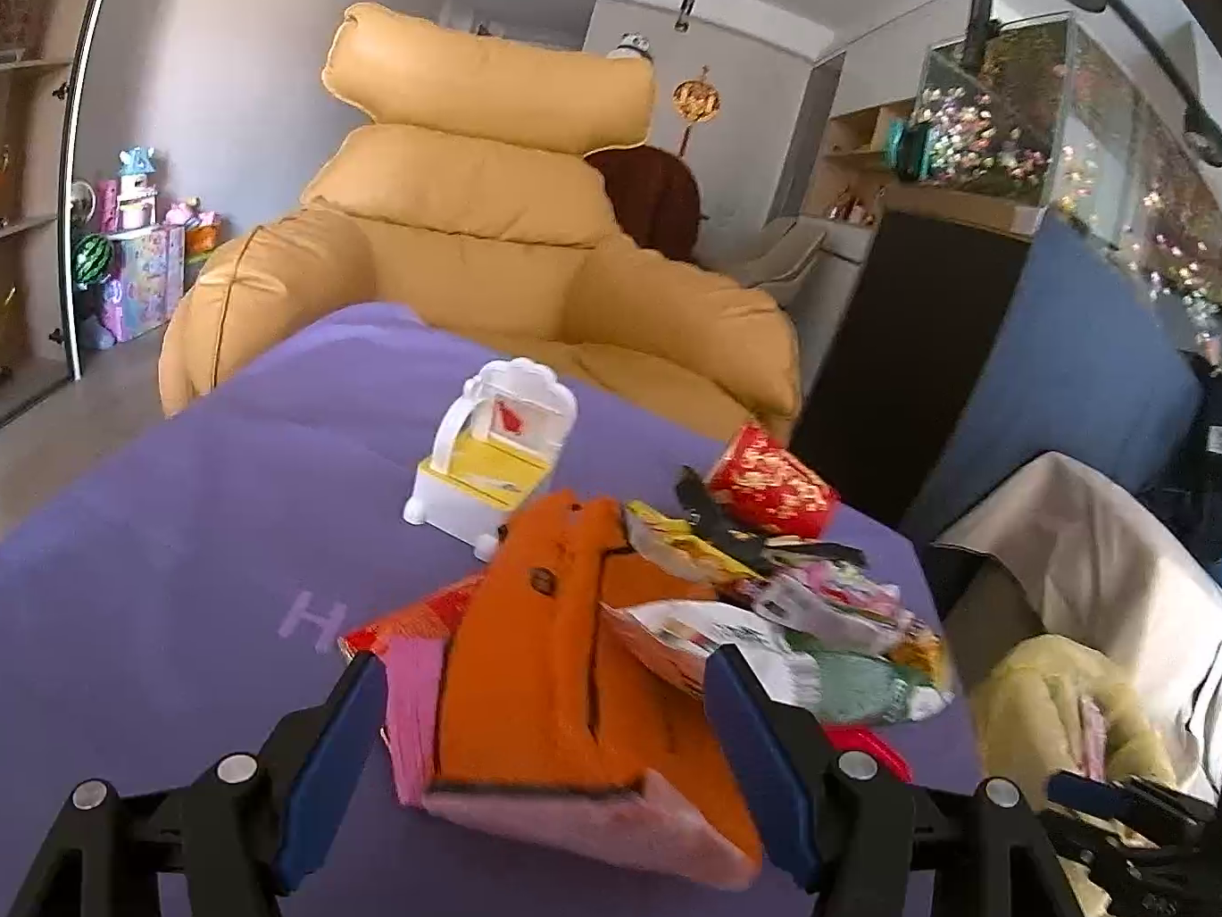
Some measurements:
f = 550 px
Which object lies further away from the lens, the yellow armchair or the orange-and-pink carton?
Answer: yellow armchair
The white-and-yellow toy length? (Unit: inches)
Answer: 4
